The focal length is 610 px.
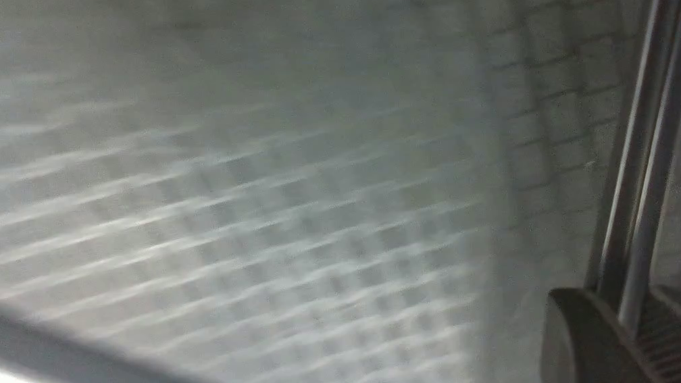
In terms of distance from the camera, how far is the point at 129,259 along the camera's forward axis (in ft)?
0.57

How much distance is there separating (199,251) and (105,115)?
0.04m

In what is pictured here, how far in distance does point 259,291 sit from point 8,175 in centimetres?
7.2

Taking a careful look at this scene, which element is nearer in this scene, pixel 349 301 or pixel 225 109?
pixel 225 109

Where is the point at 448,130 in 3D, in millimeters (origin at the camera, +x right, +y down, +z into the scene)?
(27, -15, 150)

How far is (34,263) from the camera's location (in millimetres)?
177

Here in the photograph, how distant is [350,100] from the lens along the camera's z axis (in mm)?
147

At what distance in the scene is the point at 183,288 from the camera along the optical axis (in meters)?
0.18

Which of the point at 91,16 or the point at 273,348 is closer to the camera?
the point at 91,16

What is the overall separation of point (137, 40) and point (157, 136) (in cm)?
2.4

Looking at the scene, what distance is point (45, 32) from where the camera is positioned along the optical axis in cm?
14.4

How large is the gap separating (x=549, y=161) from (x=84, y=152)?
118mm

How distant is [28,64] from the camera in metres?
0.15

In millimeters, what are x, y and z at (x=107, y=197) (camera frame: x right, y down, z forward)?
(-61, 2, 165)

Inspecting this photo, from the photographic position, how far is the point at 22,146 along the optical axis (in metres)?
0.16

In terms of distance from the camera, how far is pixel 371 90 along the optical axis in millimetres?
146

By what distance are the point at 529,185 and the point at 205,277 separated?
9.3 centimetres

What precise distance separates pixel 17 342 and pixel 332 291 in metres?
0.10

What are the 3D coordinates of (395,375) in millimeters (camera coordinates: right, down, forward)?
(17, 57, 190)

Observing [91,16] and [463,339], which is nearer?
[91,16]

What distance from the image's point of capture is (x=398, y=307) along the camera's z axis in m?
0.18
